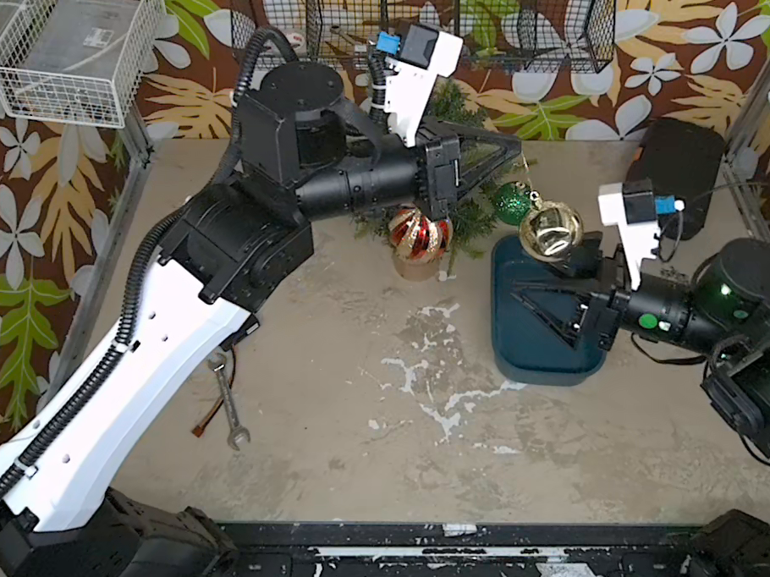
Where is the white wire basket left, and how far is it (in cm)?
(74, 41), 87.4 cm
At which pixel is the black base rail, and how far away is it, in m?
(473, 569), 0.774 m
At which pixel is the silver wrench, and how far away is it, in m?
(217, 362), 0.941 m
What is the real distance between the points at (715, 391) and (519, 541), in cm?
41.6
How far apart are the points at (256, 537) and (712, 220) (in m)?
0.898
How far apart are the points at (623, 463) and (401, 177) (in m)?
0.615
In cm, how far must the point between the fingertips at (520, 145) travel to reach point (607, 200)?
9.4
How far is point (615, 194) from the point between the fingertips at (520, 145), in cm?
9.6
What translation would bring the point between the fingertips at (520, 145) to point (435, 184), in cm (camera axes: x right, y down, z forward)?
-7.5, 3.5, -6.1
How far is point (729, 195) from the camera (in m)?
1.180
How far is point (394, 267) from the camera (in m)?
1.054
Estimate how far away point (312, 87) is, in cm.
41.7
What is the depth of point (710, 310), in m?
0.518
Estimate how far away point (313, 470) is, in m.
0.848
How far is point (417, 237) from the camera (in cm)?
70.8
